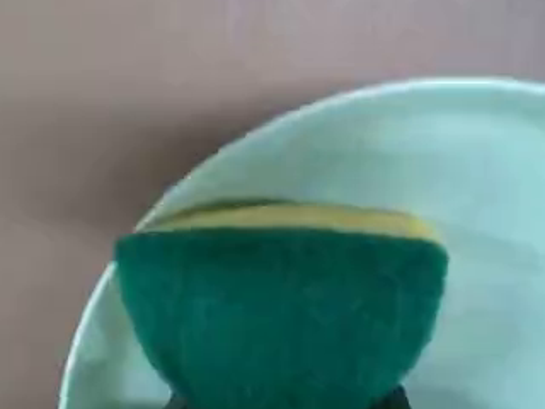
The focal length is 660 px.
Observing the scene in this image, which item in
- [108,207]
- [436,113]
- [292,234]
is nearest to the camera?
[292,234]

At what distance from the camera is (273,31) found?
15.5cm

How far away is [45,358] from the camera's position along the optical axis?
0.18m

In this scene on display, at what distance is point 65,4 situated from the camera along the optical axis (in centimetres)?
15.9

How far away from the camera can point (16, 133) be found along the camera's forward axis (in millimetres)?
166

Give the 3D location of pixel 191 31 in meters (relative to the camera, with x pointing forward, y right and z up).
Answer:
(0.157, -0.019, 0.040)

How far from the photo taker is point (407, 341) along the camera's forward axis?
0.12 meters

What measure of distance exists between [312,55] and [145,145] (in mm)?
46

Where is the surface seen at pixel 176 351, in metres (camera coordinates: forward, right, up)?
(0.116, -0.017, -0.026)

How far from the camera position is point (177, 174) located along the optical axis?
16.3cm

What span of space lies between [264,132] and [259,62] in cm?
2.5

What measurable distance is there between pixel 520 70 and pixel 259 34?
61 millimetres

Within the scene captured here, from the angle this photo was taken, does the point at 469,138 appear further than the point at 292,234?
Yes

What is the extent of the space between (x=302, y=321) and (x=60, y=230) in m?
0.08

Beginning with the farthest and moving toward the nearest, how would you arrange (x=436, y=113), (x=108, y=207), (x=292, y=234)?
1. (x=108, y=207)
2. (x=436, y=113)
3. (x=292, y=234)

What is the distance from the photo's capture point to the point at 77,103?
16.3 cm

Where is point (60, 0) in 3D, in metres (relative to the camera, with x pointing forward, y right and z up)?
(0.159, -0.049, 0.048)

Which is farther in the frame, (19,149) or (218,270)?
(19,149)

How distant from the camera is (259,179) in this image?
150 mm

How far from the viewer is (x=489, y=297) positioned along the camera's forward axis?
0.16m

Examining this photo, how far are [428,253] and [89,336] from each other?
3.26 inches

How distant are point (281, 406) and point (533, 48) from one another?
9.8cm

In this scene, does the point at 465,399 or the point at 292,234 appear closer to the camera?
the point at 292,234
